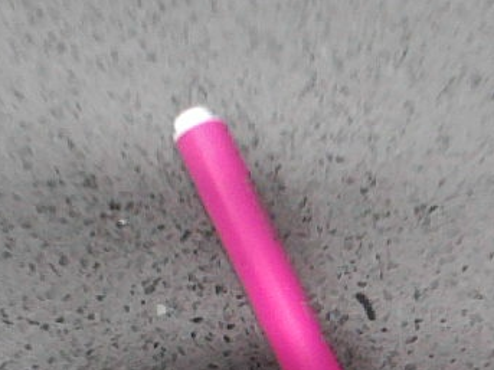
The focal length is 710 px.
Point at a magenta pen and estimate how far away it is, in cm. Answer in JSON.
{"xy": [216, 166], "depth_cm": 19.8}
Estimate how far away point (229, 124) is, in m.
0.21
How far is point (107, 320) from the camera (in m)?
0.20
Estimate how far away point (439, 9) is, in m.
0.24
